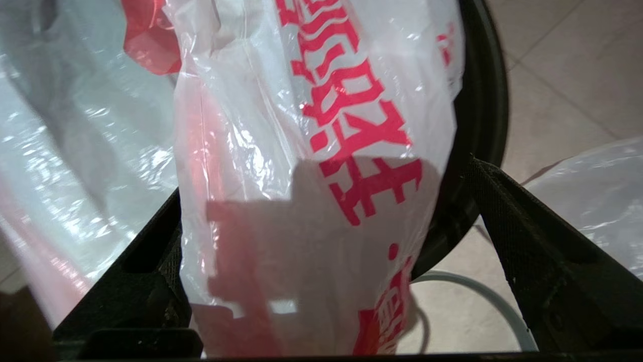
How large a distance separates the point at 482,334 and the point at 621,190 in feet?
0.825

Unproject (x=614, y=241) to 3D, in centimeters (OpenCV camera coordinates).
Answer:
(34.8, 7.2, 38.4)

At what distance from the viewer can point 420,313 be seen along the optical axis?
0.459 metres

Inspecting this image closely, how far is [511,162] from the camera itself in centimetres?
50.1

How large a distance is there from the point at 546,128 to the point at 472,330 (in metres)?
0.326

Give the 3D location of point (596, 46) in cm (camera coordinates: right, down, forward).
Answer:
(45.0, -21.9, 52.9)

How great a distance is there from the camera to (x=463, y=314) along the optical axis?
0.453 metres

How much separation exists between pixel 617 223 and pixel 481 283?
174mm

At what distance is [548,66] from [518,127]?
0.122m

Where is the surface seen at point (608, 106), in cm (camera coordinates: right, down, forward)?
(44.7, -11.6, 50.4)

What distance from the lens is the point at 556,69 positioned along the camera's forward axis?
0.526 metres

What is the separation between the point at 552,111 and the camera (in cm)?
51.0

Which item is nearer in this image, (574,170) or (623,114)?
(574,170)

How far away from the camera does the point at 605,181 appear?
1.336ft

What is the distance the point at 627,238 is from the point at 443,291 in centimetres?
22.2

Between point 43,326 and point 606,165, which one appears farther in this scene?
point 43,326

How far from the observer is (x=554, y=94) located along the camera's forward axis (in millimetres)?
516

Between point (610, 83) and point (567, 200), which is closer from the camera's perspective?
point (567, 200)

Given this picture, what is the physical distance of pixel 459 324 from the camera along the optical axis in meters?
0.450

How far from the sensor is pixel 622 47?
524 mm

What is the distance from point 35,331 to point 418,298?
583mm
